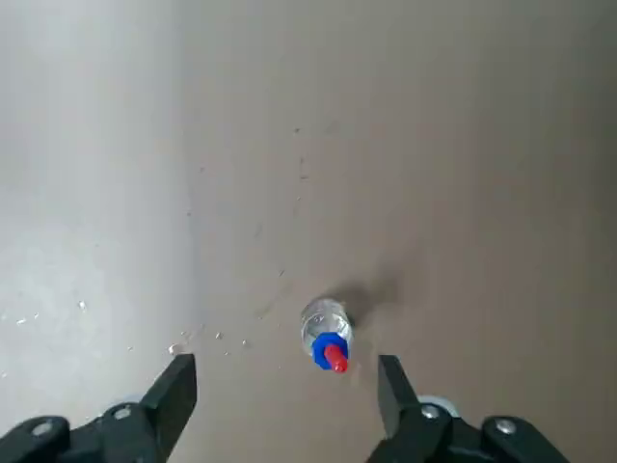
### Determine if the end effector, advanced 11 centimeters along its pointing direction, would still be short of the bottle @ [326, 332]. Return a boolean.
true

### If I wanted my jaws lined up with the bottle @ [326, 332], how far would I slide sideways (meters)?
right: 0.024

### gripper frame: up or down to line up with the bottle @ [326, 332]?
down

